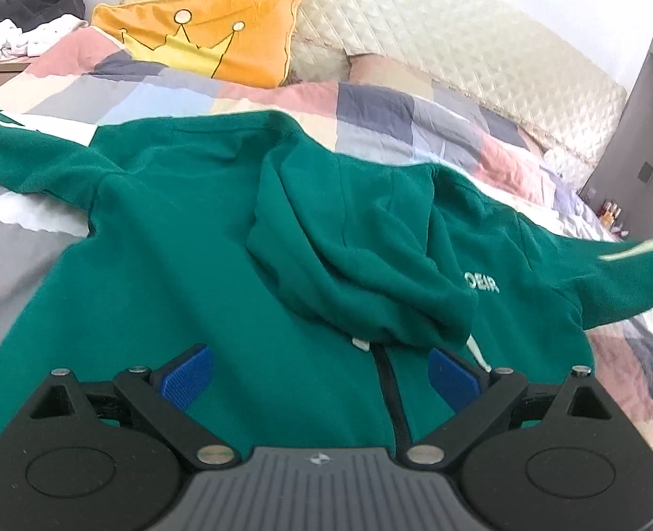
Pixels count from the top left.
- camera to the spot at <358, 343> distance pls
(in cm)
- It's about 27.3 centimetres away.
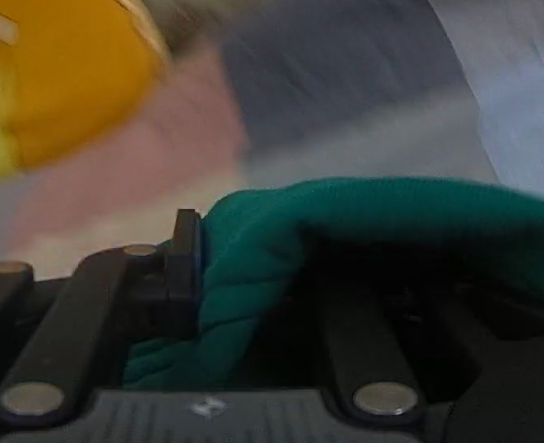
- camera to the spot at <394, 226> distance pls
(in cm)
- It's about 8.9 centimetres away.
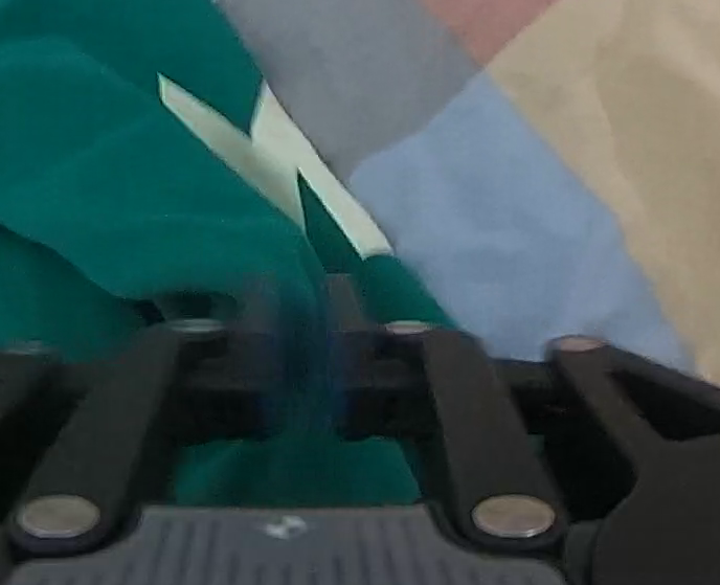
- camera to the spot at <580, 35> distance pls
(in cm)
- It's about 27.3 centimetres away.
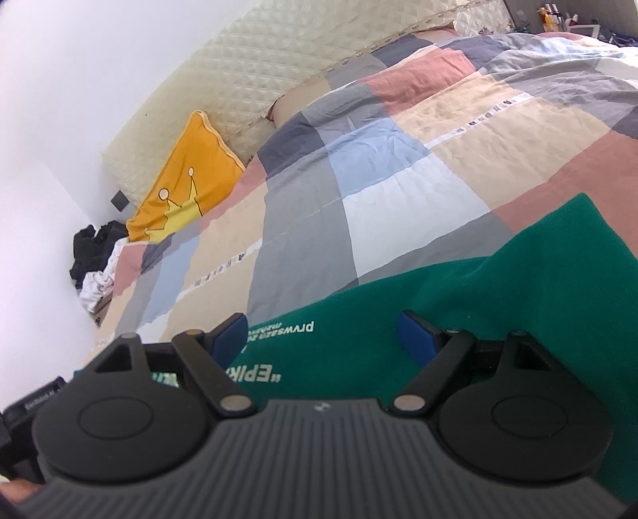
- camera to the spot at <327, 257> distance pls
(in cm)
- It's about 37.9 centimetres away.
